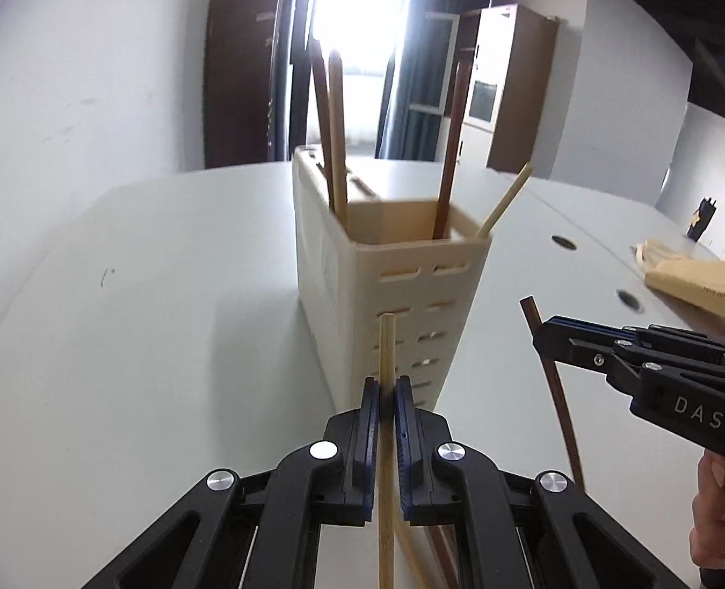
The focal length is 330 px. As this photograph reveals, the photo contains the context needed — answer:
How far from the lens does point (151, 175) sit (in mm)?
1014

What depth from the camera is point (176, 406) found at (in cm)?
22.4

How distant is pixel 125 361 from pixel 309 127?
299.5 centimetres

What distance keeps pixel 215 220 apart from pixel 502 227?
19.07 inches

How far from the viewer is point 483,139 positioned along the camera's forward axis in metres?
1.987

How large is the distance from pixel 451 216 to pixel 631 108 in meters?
2.769

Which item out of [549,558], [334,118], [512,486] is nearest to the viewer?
[549,558]

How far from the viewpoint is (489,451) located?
0.696 feet

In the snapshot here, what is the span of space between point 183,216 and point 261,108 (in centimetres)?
159.6

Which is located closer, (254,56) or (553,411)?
(553,411)

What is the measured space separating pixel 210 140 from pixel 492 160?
6.067ft

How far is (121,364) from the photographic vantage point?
0.246 m

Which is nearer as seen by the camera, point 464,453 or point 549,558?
point 549,558

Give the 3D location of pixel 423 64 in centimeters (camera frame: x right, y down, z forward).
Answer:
(48.9, -201.0, 232.6)

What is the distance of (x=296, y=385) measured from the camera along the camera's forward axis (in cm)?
25.4

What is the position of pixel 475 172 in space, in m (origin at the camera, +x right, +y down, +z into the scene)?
(0.305, -0.339, 0.826)

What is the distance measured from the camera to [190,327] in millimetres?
294

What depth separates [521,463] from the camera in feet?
0.667

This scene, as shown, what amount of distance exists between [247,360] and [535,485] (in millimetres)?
253

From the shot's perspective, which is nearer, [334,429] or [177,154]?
[334,429]

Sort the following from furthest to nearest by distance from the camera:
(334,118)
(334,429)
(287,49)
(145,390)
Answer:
(287,49), (145,390), (334,118), (334,429)

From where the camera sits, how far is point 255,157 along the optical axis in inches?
74.38

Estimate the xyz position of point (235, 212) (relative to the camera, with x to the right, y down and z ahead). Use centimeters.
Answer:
(-20.9, -13.5, 50.2)
